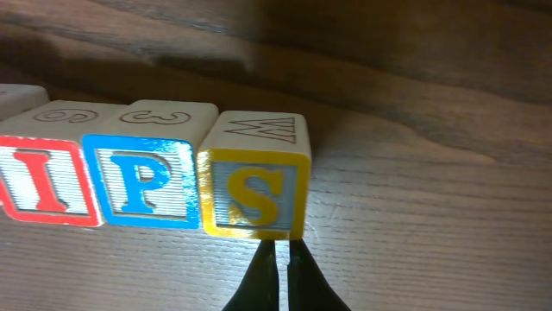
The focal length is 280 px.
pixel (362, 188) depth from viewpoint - 11.0 centimeters
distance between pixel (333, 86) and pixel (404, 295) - 11.1 centimeters
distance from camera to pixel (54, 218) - 8.6 centimeters
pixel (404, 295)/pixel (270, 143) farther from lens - Pixel (404, 295)
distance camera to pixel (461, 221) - 11.4 centimeters
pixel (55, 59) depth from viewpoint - 9.3 centimeters
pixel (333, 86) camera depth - 9.2 centimeters
